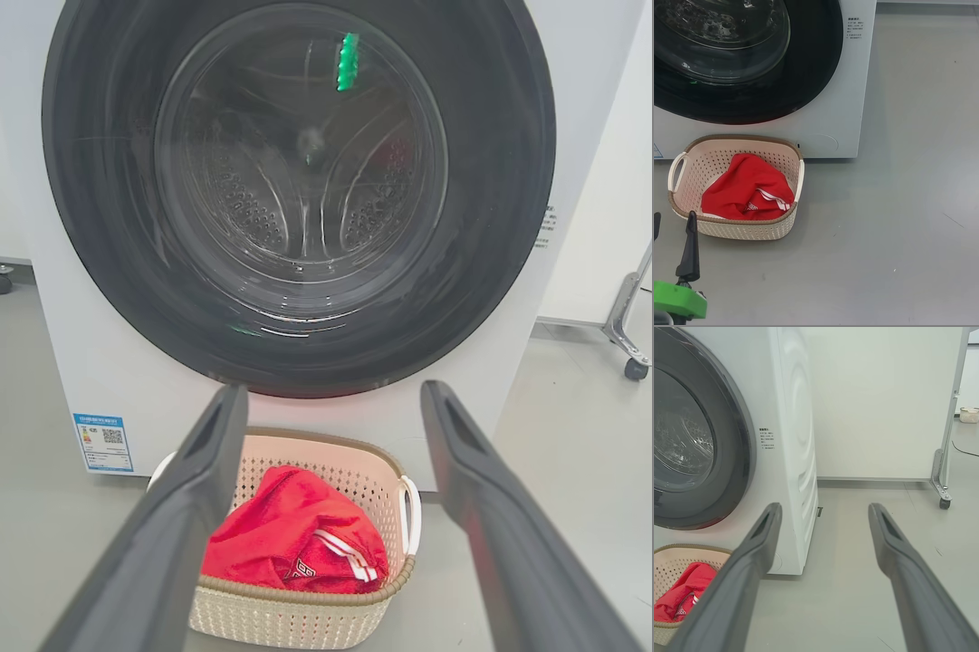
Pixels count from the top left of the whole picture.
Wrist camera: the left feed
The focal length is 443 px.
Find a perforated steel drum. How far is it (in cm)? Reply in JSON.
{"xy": [300, 199], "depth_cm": 48.8}
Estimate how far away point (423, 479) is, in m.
0.656
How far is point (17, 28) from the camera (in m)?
0.376
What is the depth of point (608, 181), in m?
1.030
